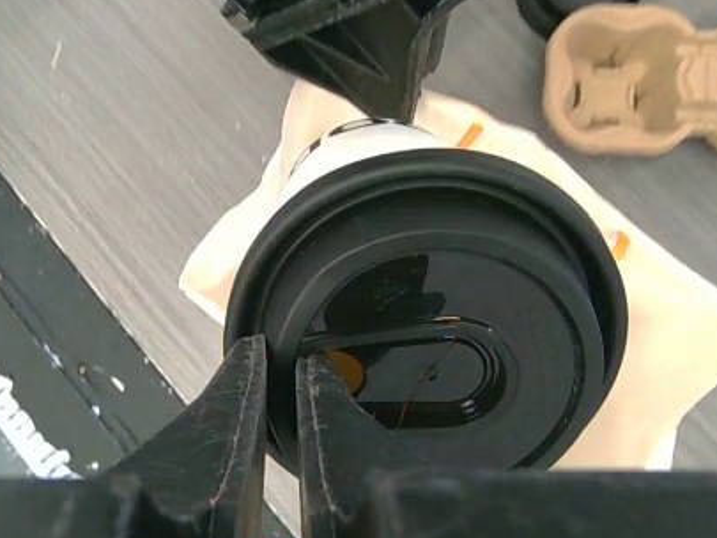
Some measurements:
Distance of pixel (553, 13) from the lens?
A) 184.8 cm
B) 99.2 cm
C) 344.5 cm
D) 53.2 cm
D)
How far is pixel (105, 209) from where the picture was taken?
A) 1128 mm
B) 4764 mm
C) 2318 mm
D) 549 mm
D)
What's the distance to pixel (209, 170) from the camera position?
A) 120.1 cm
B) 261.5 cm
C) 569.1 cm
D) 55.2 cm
D)
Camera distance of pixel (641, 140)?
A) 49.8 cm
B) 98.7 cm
A)
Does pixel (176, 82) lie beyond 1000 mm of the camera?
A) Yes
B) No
B)
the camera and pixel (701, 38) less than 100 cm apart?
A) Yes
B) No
A)
